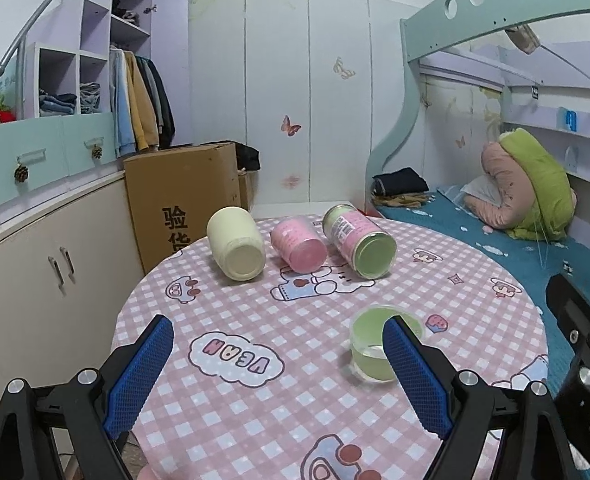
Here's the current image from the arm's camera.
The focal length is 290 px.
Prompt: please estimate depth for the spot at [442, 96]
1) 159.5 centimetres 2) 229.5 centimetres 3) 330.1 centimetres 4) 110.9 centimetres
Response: 1)

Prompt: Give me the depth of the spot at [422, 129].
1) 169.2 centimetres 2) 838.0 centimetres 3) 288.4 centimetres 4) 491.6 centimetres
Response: 1)

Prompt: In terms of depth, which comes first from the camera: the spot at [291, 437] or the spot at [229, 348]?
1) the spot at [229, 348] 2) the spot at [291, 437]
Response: 2)

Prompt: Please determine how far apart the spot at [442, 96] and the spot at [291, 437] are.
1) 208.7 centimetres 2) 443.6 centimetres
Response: 1)

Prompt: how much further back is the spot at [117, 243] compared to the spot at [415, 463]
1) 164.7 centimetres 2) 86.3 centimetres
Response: 2)

